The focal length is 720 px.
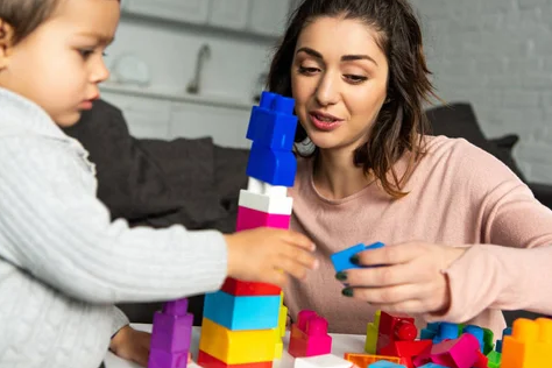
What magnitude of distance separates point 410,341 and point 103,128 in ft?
4.55

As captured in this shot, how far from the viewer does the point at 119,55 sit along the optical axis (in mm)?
4837

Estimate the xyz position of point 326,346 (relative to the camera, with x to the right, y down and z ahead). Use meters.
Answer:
(0.07, 0.22, 0.95)

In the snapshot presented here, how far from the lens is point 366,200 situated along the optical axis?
1413 mm

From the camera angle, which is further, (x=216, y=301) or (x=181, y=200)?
(x=181, y=200)

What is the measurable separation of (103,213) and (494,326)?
0.86m

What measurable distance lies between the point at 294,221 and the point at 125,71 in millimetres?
3403

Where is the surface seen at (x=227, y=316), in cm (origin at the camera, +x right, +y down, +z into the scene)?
(-6, 15, 84)

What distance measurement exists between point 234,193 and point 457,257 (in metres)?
1.54

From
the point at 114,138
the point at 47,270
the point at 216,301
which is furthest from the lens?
the point at 114,138

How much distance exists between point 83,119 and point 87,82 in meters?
1.29

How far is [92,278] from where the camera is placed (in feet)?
2.27

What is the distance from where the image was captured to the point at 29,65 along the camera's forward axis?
0.76 meters

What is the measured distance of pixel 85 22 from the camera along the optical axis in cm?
77

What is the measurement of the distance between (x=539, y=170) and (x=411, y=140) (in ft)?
6.63

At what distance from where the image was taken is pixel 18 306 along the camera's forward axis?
72 centimetres

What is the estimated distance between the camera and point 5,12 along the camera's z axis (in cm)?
74

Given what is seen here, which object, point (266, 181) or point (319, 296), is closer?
point (266, 181)

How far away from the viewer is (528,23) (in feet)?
10.8

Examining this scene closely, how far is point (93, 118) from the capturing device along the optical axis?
2076mm

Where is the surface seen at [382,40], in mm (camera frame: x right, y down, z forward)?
(195, -263, 1314)

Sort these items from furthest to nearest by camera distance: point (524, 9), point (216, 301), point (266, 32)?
1. point (266, 32)
2. point (524, 9)
3. point (216, 301)

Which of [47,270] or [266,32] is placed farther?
[266,32]
